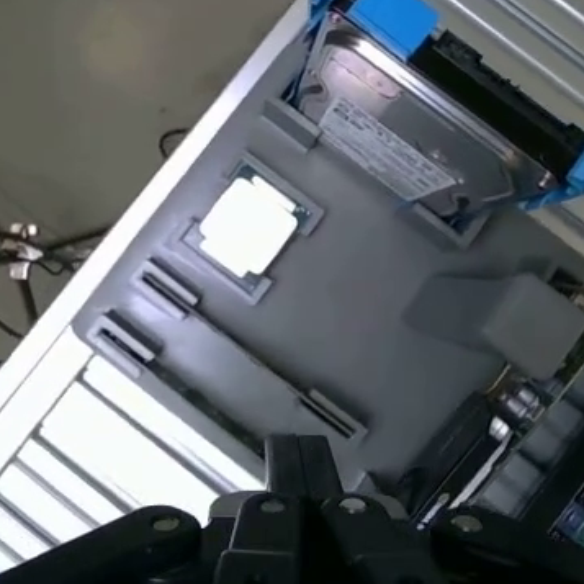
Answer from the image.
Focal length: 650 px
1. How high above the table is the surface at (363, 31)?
0.151 metres
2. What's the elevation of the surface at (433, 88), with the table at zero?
0.150 metres
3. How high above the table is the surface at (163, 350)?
0.000 metres
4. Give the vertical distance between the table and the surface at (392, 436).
0.000 metres
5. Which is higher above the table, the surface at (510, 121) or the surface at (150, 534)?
The surface at (150, 534)
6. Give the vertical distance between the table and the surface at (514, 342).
0.139 metres
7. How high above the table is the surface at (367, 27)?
0.156 metres
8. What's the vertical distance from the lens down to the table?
0.358 metres
